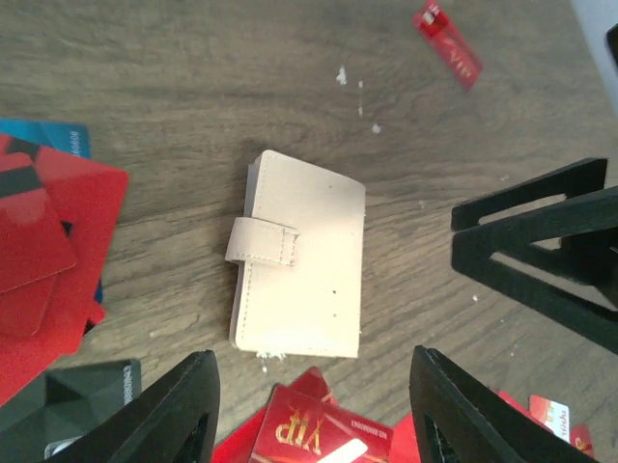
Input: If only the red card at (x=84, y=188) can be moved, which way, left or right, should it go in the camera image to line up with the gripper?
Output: right
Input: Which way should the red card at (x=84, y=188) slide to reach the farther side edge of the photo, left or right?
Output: right
